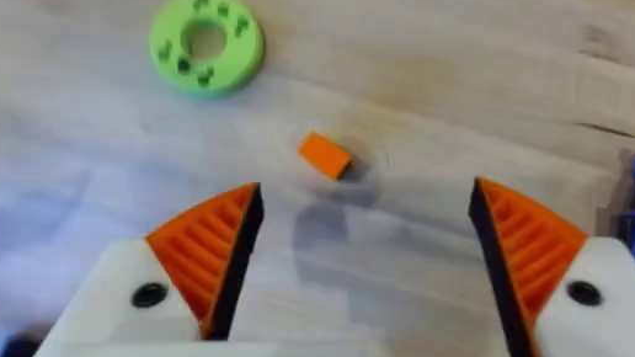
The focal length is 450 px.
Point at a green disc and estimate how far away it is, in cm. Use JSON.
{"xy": [209, 76], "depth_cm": 36.5}
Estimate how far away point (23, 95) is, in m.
0.377
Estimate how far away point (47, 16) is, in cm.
38.1
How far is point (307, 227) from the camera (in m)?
0.378
